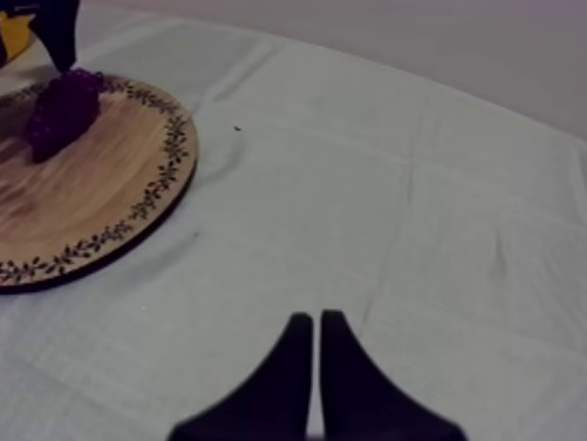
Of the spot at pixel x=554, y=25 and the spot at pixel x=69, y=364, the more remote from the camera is the spot at pixel x=554, y=25.
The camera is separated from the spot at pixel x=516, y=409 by 27 centimetres.
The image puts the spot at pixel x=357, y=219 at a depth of 37 centimetres.
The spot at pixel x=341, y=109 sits 49 centimetres from the camera.
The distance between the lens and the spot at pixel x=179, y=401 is 25 centimetres.
